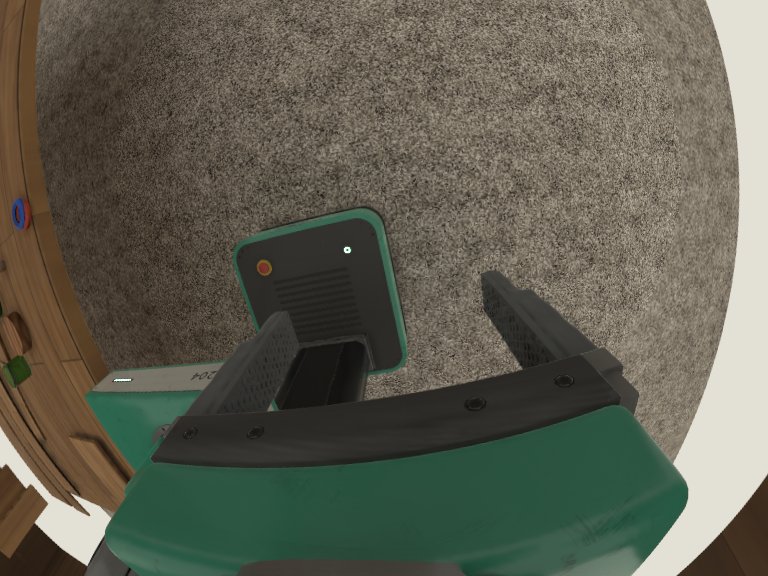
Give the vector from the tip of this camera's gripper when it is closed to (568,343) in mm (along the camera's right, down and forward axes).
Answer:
(57, 4, -93)

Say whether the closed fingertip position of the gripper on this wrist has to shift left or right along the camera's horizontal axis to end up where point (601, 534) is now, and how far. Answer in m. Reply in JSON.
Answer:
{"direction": "right", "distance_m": 0.029}

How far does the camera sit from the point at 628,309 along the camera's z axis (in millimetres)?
1200

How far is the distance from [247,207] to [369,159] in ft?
1.573

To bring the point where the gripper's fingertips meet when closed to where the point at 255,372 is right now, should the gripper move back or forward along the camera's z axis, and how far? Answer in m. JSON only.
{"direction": "back", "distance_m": 0.053}

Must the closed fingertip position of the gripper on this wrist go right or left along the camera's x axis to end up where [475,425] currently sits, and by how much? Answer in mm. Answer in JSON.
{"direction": "right", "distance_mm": 17}

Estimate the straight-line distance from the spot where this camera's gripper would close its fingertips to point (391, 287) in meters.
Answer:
0.758

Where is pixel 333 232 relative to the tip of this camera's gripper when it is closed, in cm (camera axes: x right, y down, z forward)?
(-14.0, -16.6, 70.8)

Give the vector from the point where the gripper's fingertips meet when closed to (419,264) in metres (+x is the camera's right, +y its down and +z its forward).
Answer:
(0.126, -0.097, 0.992)

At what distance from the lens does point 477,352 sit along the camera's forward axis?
1293mm

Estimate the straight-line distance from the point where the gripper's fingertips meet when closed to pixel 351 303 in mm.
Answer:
784

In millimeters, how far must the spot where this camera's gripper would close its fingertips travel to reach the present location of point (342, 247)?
742

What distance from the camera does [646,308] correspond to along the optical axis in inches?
47.01

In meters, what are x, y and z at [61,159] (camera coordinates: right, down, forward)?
(-1.681, -0.670, 1.043)

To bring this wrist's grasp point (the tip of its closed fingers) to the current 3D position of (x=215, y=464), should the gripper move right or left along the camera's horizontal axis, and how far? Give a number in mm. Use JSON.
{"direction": "left", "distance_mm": 38}

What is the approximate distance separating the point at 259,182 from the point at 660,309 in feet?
6.018

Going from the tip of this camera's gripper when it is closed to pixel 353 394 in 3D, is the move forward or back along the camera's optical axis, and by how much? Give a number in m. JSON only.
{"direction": "forward", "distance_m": 0.576}

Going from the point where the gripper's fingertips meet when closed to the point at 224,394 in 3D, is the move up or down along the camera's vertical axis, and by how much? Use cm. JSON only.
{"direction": "down", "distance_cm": 2.6}

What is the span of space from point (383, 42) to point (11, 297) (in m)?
1.373

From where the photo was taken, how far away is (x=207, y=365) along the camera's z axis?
35.7 cm
